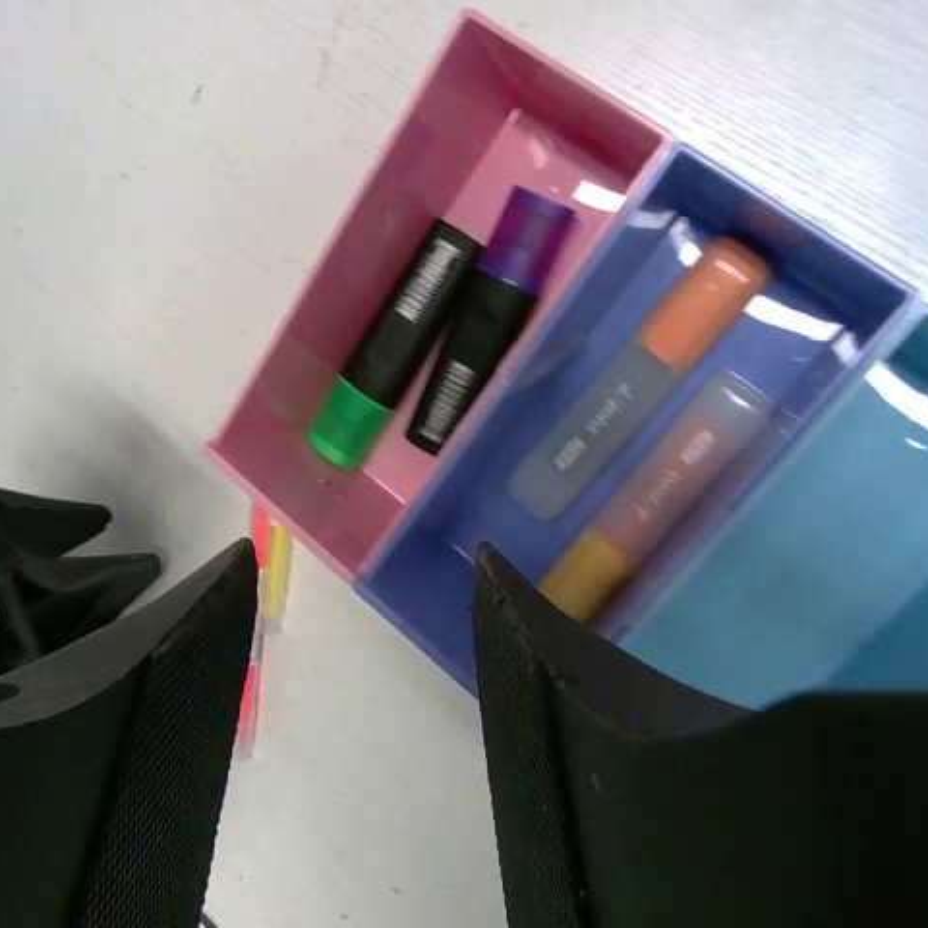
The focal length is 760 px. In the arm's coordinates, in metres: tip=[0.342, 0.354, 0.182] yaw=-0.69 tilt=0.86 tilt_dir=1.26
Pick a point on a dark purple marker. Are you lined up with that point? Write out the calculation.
Dark purple marker: pixel (499, 294)
Spot straight below the gripper: (536, 483)
Gap right in the picture ≈ -0.014 m
Gap up in the picture ≈ 0.070 m
Picture right, in the arm's axes = (cos(yaw), sin(yaw)) = (cos(-0.69), sin(-0.69)) = (0.771, -0.637)
Picture up, in the arm's axes = (-sin(yaw), cos(yaw)) = (0.637, 0.771)
Move = gap right · picture right + gap up · picture up = -0.014 · (0.771, -0.637) + 0.070 · (0.637, 0.771) = (0.034, 0.063) m
Target = tip + move = (0.342, 0.354) + (0.034, 0.063) = (0.376, 0.417) m
Distance to move = √(0.034² + 0.063²) = 0.072 m
Lined up (within 0.02 m)? 0.072 ≥ 0.02, so no
